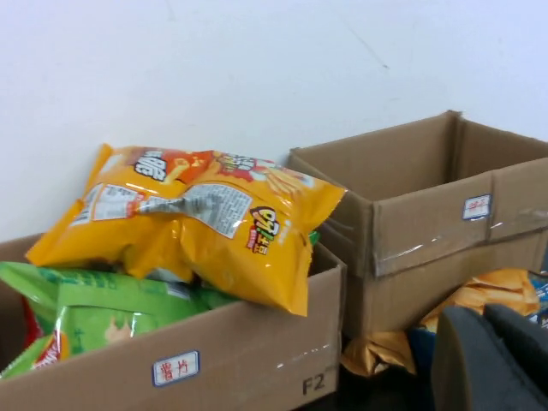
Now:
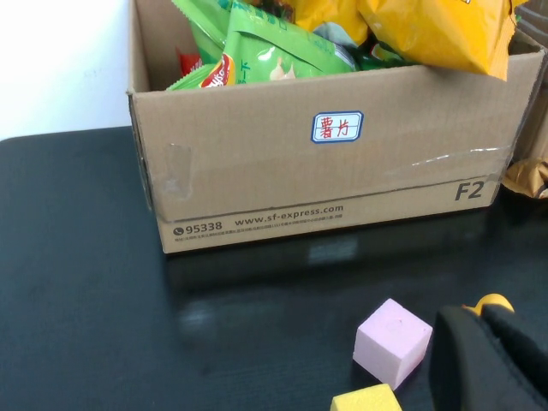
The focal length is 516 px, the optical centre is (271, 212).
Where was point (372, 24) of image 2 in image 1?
[194, 268]
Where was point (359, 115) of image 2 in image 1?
[195, 353]
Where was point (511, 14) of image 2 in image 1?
[306, 245]
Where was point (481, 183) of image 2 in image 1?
[322, 375]
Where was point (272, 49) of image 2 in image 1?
[104, 311]
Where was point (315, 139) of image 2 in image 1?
[157, 383]
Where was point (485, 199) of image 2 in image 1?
[330, 386]
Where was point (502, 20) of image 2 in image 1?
[297, 254]
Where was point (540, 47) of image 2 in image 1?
[338, 262]
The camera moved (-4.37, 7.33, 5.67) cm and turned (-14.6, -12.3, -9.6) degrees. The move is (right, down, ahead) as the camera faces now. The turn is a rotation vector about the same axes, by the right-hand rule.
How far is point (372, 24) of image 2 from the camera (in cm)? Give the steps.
Same point in image 1: (194, 268)
Lens distortion: small
Corrected for the turn = (194, 268) rotated by (14.6, 12.3, 9.6) degrees = (308, 132)
Parallax in y = 132 − 24 = 108 px
Pixels from centre = 132 − 212 = -80 px
Depth = (focal length × move down − pixels from centre × move ahead) / parallax = (516 × 7.33 − (-80) × 5.67) / 108 = (3782.28 − (-453.6)) / 108 = 4235.88 / 108 = 39.2 cm
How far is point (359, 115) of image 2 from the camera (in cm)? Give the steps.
Same point in image 1: (195, 353)
Lens distortion: small
Corrected for the turn = (195, 353) rotated by (14.6, 12.3, 9.6) degrees = (296, 213)
Parallax in y = 213 − 115 = 98 px
Pixels from centre = 213 − 212 = 1 px
Depth = (focal length × move down − pixels from centre × move ahead) / parallax = (516 × 7.33 − 1 × 5.67) / 98 = (3782.28 − 5.67) / 98 = 3776.61 / 98 = 38.5 cm
